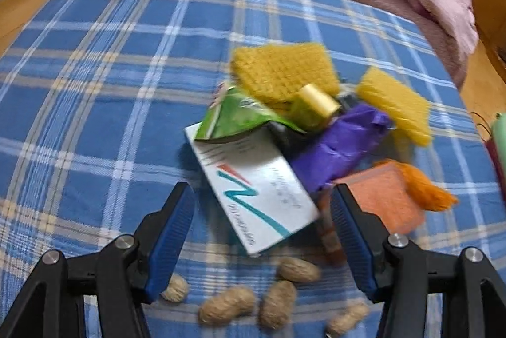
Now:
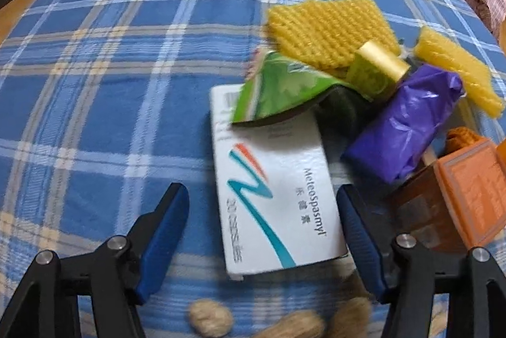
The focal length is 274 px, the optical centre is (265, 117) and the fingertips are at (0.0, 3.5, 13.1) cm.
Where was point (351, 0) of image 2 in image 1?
[304, 45]
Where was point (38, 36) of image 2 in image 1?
[39, 50]
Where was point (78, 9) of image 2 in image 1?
[76, 31]
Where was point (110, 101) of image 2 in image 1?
[103, 117]
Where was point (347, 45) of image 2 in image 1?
[294, 84]
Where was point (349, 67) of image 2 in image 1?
[293, 103]
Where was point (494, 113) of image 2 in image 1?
[423, 144]
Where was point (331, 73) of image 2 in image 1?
[277, 107]
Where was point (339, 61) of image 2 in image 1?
[287, 97]
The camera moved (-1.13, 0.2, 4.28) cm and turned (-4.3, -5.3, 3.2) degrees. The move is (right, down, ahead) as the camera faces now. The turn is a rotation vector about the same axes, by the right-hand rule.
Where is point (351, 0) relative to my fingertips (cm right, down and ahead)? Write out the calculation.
In image 1: (304, 45)
Lens distortion: too large to triangulate
Estimated depth ≈ 17.7 cm
Right of the camera ≈ 6.2 cm
Down from the camera ≈ -8.4 cm
Offset = (right, down, depth) − fingertips = (6.2, -8.4, 17.7) − (0.0, 3.5, 13.1) = (6.2, -11.9, 4.6) cm
Would closing now pinch that exact spot? no
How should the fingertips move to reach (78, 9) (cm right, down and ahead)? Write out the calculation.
In image 1: (76, 31)
Lens distortion: too large to triangulate
Estimated depth ≈ 19.2 cm
Right of the camera ≈ -17.0 cm
Down from the camera ≈ -9.8 cm
Offset = (right, down, depth) − fingertips = (-17.0, -9.8, 19.2) − (0.0, 3.5, 13.1) = (-17.0, -13.3, 6.1) cm
Would closing now pinch that exact spot? no
